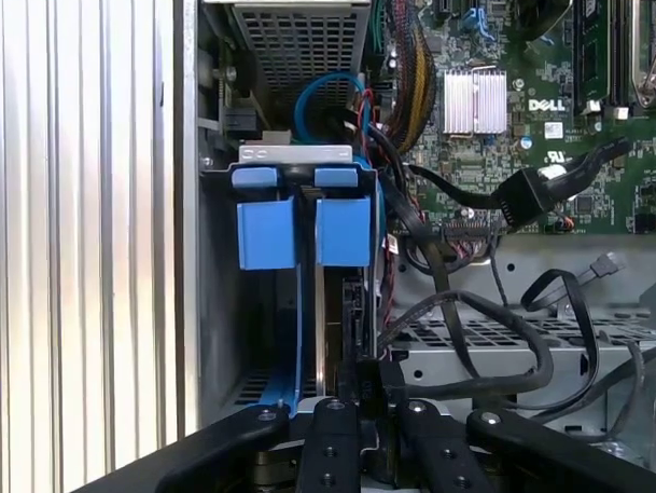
Of the spot at column 526, row 474 and the spot at column 450, row 220, the one nearer the lens is the spot at column 526, row 474.
From the viewpoint of this photo, the spot at column 529, row 165 is 30.0 centimetres away.
The estimated depth of the spot at column 331, row 325 from the camera is 17.2 centimetres.
The 3D distance between the spot at column 126, row 27 and the spot at column 331, row 325 comes to 29.5 centimetres.
The image puts the spot at column 583, row 151 at a depth of 30.0 centimetres.
